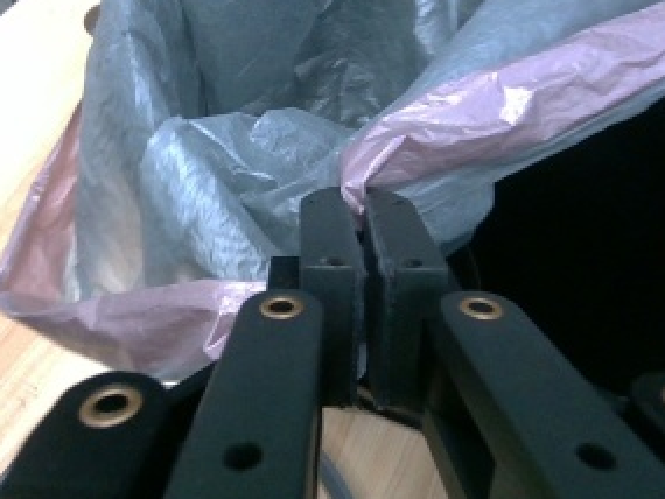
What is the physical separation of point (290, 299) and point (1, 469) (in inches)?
13.67

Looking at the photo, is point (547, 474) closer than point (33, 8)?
Yes

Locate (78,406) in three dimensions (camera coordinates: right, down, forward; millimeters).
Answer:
(-31, 19, 60)

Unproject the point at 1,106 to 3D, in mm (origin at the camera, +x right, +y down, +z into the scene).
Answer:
(-282, -122, 421)

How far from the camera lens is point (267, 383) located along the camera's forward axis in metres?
0.062

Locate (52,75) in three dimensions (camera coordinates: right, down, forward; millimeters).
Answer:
(-248, -154, 439)

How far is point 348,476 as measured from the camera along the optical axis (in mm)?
347

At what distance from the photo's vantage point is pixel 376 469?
0.351m

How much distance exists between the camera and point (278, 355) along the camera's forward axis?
6.7 centimetres

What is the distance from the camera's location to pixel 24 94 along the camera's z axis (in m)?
0.428

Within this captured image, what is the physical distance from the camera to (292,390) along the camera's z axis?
0.200 feet

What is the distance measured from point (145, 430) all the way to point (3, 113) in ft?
1.524

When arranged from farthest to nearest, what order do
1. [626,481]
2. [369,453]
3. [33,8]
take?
[33,8]
[369,453]
[626,481]

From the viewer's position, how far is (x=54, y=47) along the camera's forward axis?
1.478ft

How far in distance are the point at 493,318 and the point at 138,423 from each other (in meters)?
0.049

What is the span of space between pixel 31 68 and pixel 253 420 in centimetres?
49.5

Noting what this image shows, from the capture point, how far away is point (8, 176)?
398mm

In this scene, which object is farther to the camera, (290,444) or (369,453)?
(369,453)

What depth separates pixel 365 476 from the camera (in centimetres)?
34.8

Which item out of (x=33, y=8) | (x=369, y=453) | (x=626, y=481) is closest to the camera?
(x=626, y=481)

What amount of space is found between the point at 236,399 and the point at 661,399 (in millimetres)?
50
